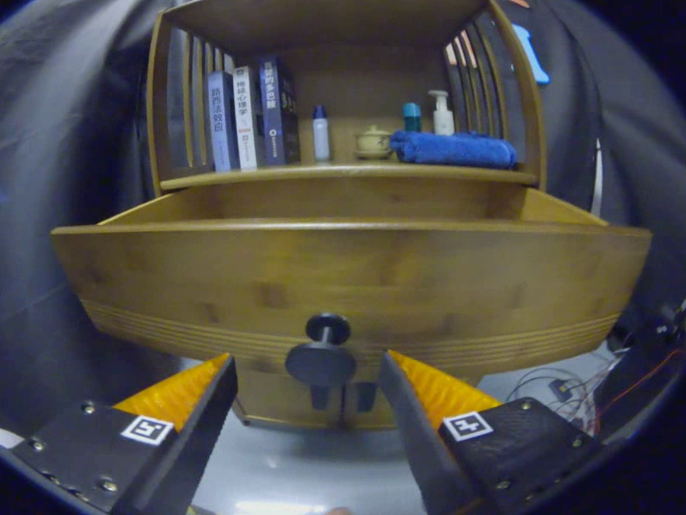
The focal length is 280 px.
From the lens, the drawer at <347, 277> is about 140 mm away.
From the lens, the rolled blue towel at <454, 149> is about 352 mm away.
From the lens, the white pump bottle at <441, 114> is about 513 mm away.
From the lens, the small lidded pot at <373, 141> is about 528 mm away.
